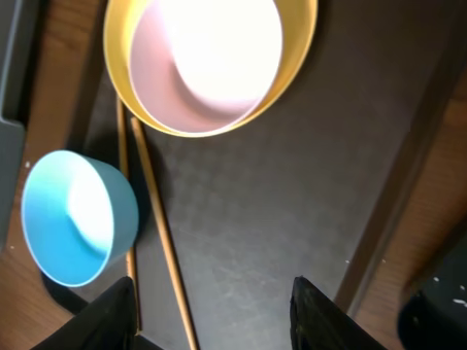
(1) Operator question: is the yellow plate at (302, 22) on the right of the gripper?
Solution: yes
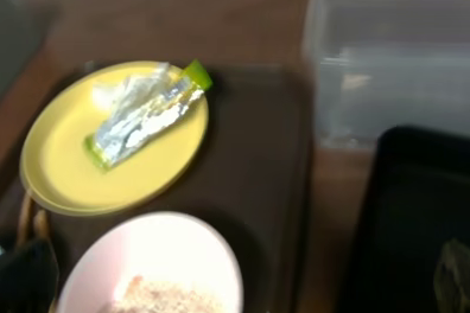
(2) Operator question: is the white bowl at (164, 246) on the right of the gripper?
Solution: no
